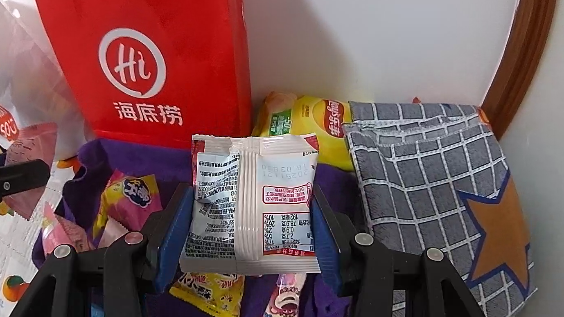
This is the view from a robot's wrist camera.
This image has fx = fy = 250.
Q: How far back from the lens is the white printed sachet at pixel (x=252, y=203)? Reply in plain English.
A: From the lens, the white printed sachet at pixel (x=252, y=203) is about 10.3 centimetres away.
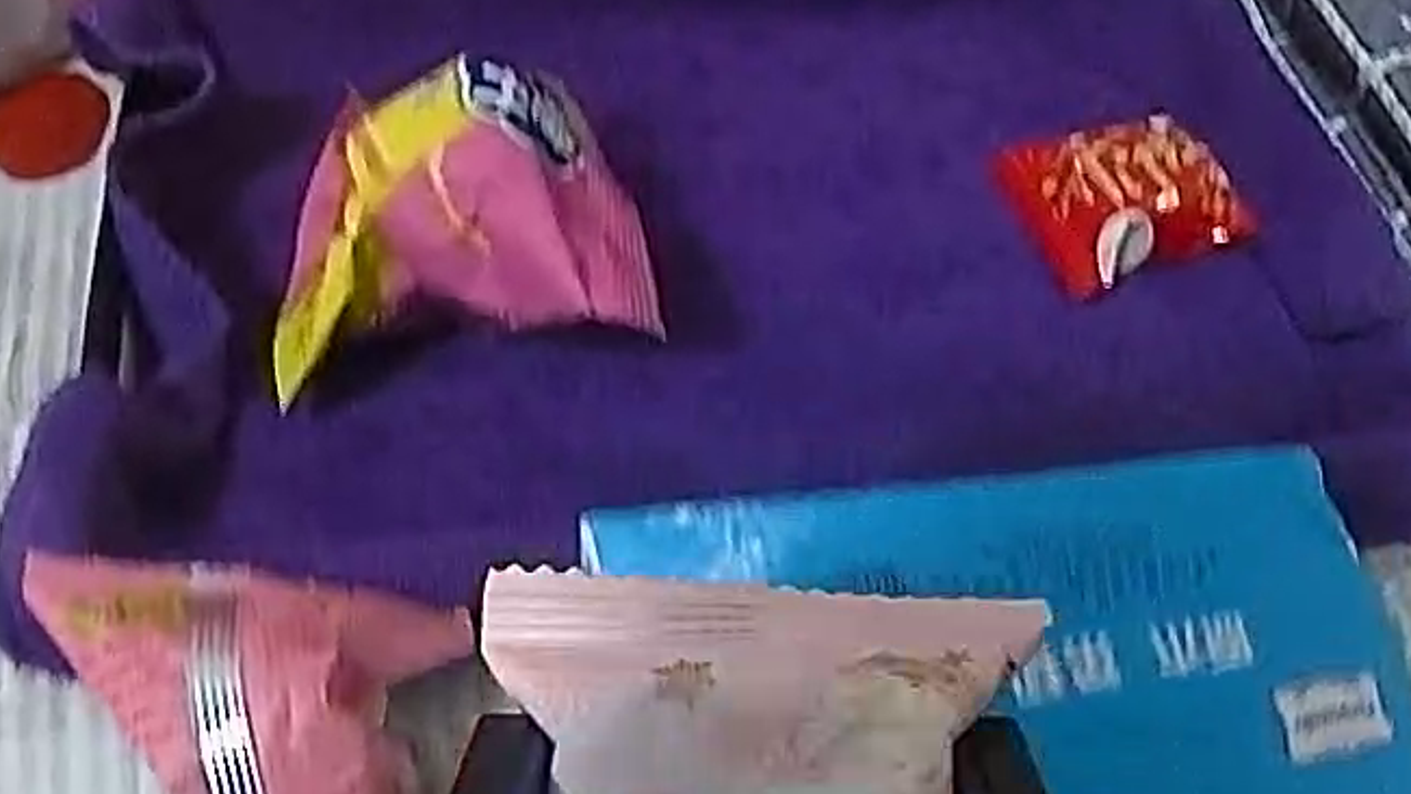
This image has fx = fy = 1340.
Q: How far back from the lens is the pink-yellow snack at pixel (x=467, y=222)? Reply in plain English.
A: From the lens, the pink-yellow snack at pixel (x=467, y=222) is about 26.5 centimetres away.
